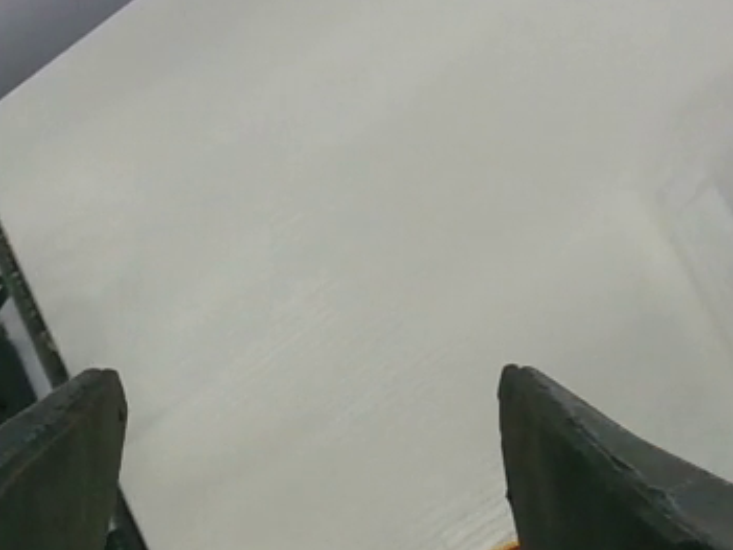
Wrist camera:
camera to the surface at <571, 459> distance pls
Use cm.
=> 10.9 cm
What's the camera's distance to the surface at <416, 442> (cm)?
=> 41.4 cm
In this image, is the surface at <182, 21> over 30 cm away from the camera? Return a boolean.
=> true
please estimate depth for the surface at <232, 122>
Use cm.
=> 53.5 cm
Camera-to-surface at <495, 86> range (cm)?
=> 48.9 cm
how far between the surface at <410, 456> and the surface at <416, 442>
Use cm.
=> 0.7 cm
